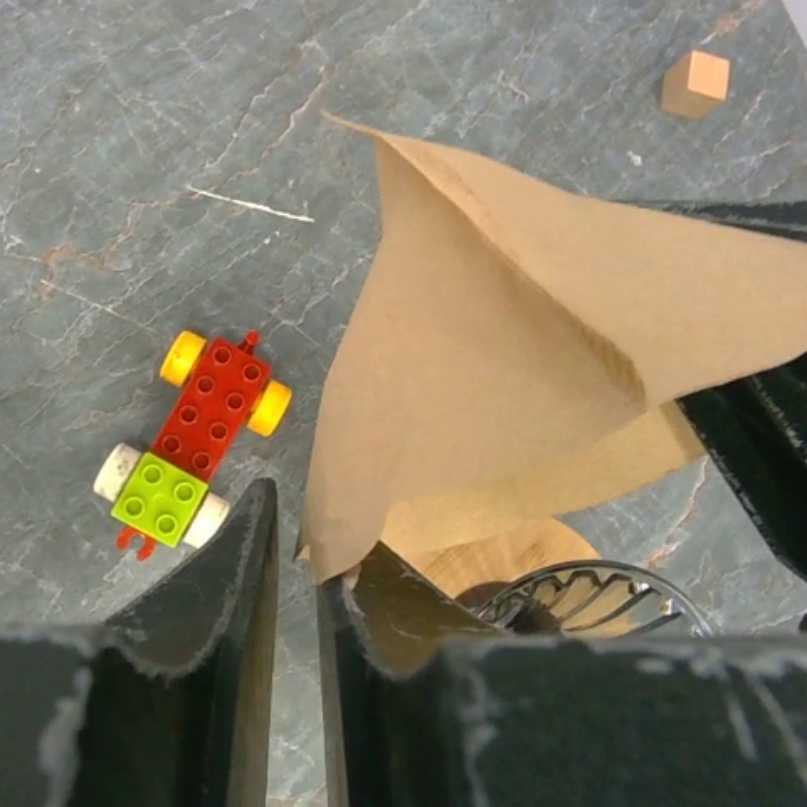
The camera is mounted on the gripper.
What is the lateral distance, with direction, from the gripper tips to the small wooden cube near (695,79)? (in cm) right 22.8 cm
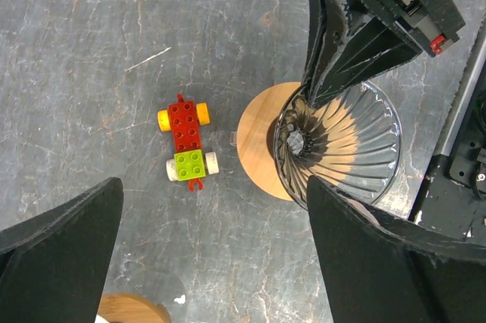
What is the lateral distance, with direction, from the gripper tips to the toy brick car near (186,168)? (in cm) left 3.2 cm
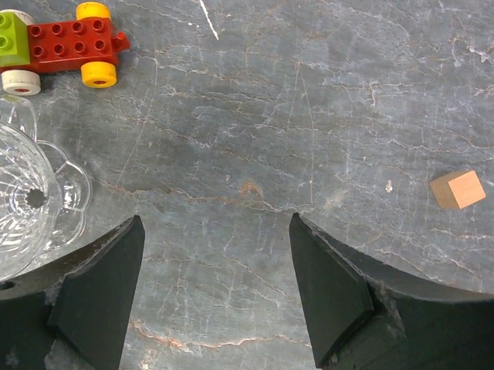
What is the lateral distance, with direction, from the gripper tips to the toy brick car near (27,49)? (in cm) left 14.7 cm
